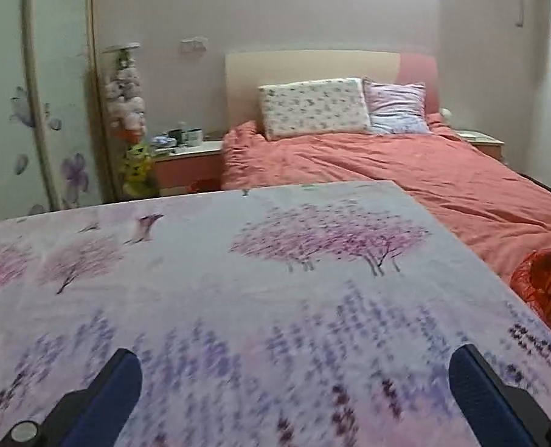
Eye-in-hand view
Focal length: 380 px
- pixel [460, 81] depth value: 2.4m
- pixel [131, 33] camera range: 2.1m
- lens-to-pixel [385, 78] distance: 2.3m
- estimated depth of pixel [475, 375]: 0.1m
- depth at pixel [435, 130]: 2.2m
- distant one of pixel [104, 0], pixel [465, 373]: pixel [104, 0]
